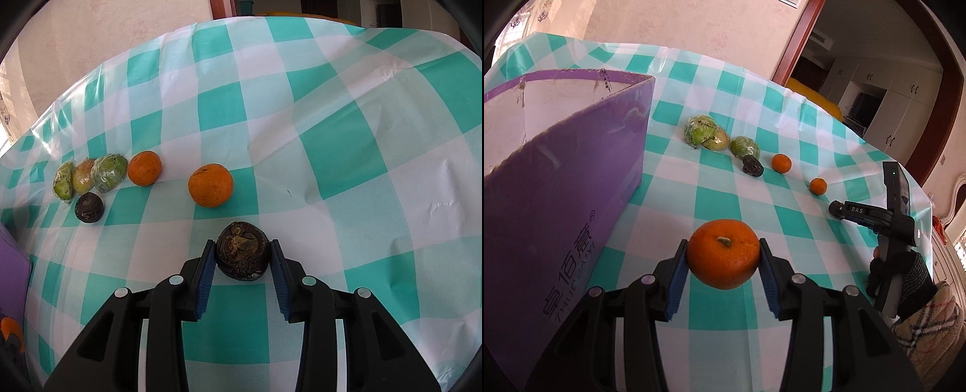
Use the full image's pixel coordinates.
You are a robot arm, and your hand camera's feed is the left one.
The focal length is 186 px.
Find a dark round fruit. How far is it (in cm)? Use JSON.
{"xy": [243, 252], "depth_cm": 10.8}
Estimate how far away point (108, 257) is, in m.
0.140
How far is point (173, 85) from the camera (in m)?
0.214
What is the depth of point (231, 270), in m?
0.108
